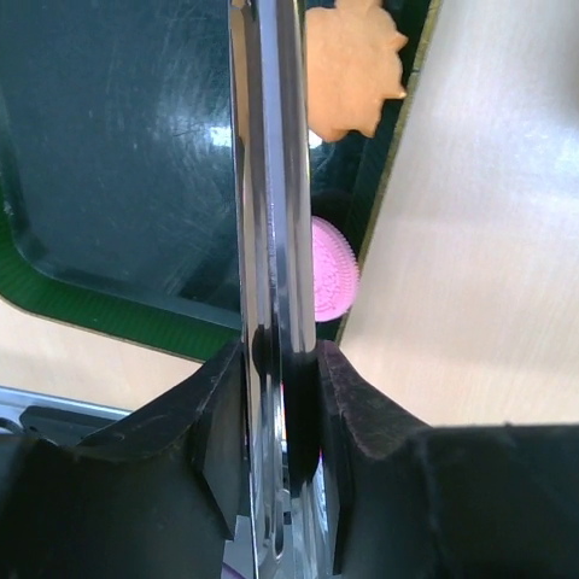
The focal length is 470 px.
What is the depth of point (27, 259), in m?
0.233
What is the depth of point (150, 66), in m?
0.170
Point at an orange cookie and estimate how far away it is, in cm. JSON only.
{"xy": [355, 42], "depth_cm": 13.8}
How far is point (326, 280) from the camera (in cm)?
18.2
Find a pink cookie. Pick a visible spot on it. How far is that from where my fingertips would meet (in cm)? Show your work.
Where the fingertips would meet: pixel (282, 347), depth ≈ 14.9 cm
Pink cookie: pixel (337, 272), depth ≈ 17.8 cm
Forward = object depth − fingertip depth = 17.8 − 14.9 = 2.9 cm
Right of the fingertips ≈ 1.9 cm
Down from the fingertips ≈ -2.5 cm
Total distance = √(forward² + right² + down²) = √(2.9² + 1.9² + (-2.5)²) = 4.3 cm
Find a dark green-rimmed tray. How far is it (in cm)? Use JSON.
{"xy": [79, 115], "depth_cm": 18.6}
